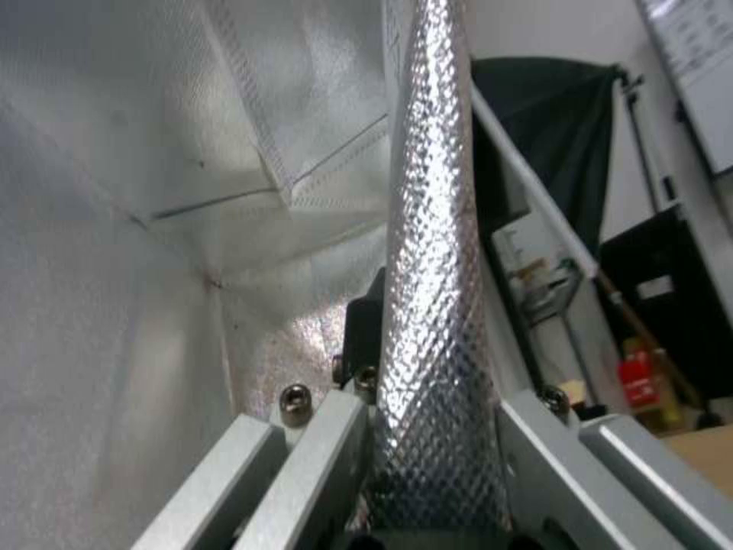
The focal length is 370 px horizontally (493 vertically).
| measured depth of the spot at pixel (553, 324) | 5.6 feet |
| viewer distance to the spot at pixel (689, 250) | 6.9 feet |
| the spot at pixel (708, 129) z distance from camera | 6.0 feet |
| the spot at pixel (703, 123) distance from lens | 6.1 feet |
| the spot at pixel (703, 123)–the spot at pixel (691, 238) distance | 1.7 feet |
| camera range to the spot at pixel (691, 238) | 6.9 feet |
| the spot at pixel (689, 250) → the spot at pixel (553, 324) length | 3.7 feet |
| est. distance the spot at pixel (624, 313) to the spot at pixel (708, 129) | 3.0 feet |
